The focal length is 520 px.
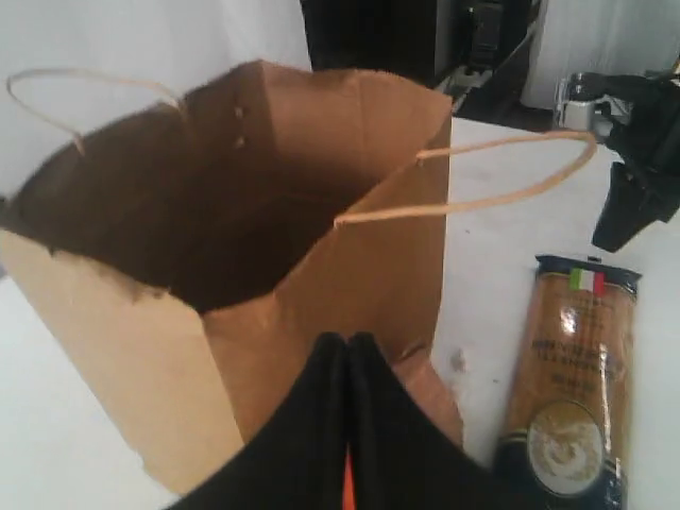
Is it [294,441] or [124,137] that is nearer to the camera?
[294,441]

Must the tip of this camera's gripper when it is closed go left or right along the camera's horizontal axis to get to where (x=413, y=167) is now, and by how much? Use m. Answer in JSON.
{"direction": "right", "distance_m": 0.036}

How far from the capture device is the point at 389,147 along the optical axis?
1.179 feet

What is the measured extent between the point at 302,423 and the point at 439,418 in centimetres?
22.9

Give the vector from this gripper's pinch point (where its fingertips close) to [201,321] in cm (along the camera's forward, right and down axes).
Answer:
(6.1, -4.9, -0.1)

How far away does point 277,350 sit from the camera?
205mm

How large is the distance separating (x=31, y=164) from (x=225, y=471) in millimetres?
700

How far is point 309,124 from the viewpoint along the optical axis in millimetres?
376

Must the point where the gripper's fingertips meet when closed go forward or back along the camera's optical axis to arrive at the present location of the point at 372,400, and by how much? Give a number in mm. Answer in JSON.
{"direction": "back", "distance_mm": 33}

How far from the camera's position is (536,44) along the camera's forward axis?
198.1cm

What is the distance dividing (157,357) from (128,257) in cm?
13.2

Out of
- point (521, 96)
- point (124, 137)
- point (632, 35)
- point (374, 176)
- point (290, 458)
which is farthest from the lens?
point (521, 96)

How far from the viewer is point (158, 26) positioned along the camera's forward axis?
76.1cm

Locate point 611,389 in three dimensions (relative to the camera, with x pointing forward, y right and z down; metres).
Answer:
(0.391, 0.202, 0.117)

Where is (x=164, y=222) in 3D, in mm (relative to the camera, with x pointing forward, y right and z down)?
(353, -118, -6)

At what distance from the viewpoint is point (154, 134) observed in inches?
12.83

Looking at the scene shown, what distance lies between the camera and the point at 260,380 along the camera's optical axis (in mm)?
211

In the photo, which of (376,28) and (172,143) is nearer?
(172,143)

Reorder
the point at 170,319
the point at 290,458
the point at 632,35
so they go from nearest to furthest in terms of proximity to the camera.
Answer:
the point at 290,458 < the point at 170,319 < the point at 632,35

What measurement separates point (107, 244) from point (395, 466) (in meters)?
0.290

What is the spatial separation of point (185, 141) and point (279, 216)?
0.367 feet

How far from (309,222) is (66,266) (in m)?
0.237

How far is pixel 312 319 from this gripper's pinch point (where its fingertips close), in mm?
99

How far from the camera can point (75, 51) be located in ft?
2.188

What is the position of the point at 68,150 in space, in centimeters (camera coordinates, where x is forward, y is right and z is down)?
(28.4, -14.5, -4.3)

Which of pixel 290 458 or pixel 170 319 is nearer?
pixel 290 458

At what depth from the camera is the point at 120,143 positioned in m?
0.310
